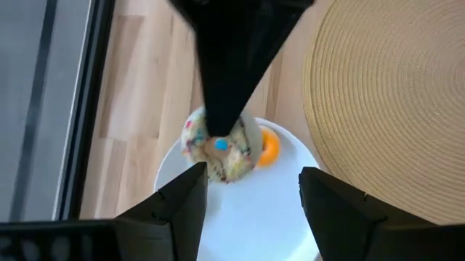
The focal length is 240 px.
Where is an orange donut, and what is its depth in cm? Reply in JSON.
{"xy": [272, 145], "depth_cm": 25.2}
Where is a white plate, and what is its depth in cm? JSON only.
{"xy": [257, 230], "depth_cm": 26.9}
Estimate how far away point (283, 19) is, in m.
0.10
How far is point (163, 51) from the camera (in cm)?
31.1
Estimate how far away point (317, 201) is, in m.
0.09
